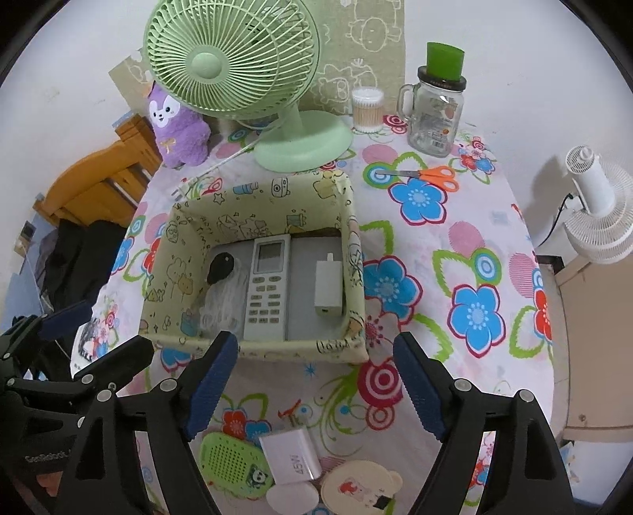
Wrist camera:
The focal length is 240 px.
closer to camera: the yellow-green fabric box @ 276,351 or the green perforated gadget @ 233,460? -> the yellow-green fabric box
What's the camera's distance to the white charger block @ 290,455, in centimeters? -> 17.9 centimeters
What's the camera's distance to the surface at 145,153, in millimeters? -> 434 millimeters
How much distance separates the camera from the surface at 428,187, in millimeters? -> 307 millimeters
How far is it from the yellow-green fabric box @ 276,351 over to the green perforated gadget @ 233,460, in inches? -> 6.8 inches
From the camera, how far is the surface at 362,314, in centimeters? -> 15.3 centimeters
